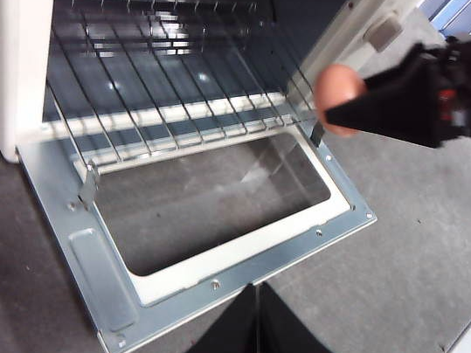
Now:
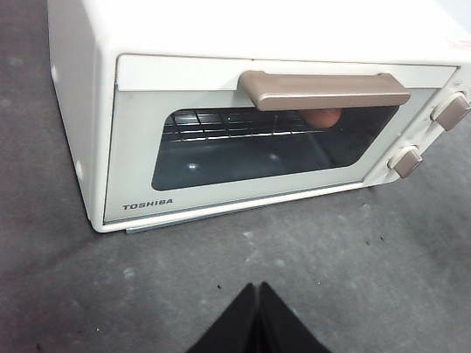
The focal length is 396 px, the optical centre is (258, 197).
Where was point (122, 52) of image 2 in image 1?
out of view
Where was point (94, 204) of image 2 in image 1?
[6, 128]
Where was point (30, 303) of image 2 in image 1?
out of view
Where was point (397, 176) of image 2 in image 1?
hidden
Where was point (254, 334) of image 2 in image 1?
on the gripper
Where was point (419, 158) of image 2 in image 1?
hidden
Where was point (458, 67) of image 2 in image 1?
out of view
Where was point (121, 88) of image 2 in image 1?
out of view
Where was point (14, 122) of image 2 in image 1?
out of view
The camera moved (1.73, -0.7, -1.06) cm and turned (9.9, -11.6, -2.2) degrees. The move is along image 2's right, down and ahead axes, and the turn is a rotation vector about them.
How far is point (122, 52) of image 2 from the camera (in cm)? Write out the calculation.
Same point in image 1: out of view, so can't triangulate
Depth by eye: about 20.5 cm
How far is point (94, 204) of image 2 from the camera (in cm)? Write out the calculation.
Same point in image 1: (6, 128)
Lens distortion: small
Corrected for the turn = (6, 128) rotated by (-9.9, 11.6, 2.2) degrees = (111, 193)
Disparity in x = 111 - 94 = 17 px
Pixels from centre = 111 - 258 = -147 px
Depth = (focal length * move right - pixels from centre * move ahead) / disparity = (396 * 1.73 - (-147) * (-1.06)) / 17 = (685.08 - 155.82) / 17 = 529.26 / 17 = 31.1 cm
